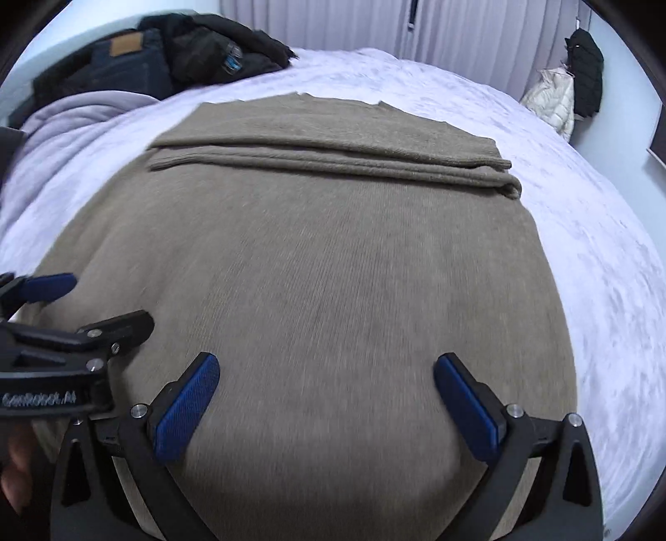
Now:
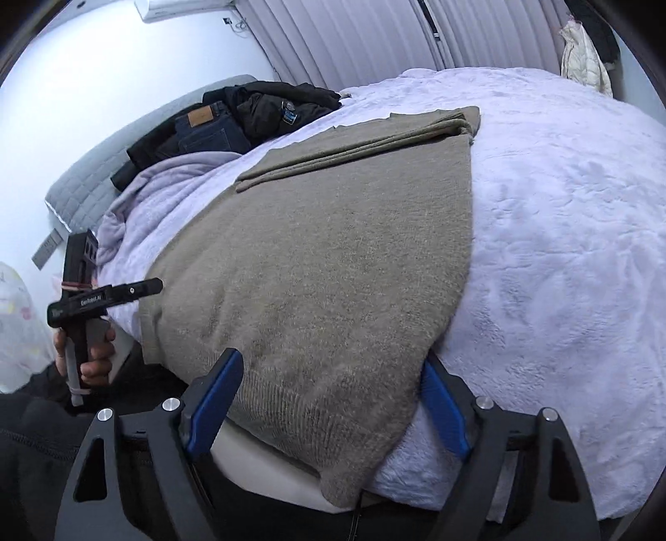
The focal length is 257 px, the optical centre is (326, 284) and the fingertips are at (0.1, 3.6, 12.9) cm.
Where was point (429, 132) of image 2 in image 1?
[484, 181]
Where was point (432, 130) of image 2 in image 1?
[488, 180]
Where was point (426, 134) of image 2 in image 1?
[480, 182]
